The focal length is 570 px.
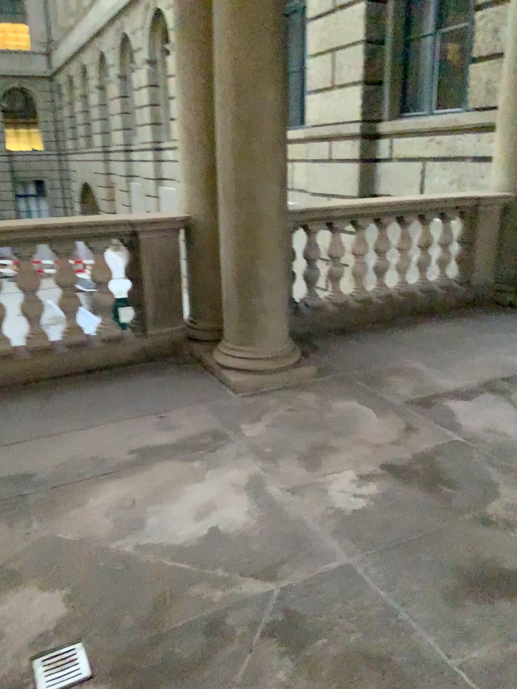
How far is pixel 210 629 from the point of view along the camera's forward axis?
172cm

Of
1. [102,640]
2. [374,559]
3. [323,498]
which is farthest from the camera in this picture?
[323,498]

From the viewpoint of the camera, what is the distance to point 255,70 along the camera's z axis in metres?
3.04

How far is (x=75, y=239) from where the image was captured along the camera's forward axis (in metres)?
3.62

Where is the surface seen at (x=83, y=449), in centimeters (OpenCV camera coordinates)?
(-85, 55, 281)

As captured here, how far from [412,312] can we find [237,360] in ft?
6.78

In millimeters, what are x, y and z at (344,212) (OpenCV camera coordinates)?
(680, -969, 4453)

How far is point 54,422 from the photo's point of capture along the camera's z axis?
310cm

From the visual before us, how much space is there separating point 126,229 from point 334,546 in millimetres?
2472

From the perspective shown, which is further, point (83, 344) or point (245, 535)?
point (83, 344)

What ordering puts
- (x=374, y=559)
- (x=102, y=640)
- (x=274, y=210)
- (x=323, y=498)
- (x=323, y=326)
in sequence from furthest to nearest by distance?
(x=323, y=326)
(x=274, y=210)
(x=323, y=498)
(x=374, y=559)
(x=102, y=640)

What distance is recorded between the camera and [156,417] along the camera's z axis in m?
3.14

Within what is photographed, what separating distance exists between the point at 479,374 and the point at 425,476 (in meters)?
1.35

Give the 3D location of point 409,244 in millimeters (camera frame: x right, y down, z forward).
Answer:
(1300, -788, 4891)

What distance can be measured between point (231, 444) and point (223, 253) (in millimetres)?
1157

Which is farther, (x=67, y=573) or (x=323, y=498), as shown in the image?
(x=323, y=498)

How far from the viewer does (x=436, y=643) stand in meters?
1.66

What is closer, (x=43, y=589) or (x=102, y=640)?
(x=102, y=640)

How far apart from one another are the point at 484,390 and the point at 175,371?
1.93 meters

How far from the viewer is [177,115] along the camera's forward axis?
372 cm

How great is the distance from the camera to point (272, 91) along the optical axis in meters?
3.09

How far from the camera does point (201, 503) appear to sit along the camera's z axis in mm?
2357

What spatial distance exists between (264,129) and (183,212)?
999mm
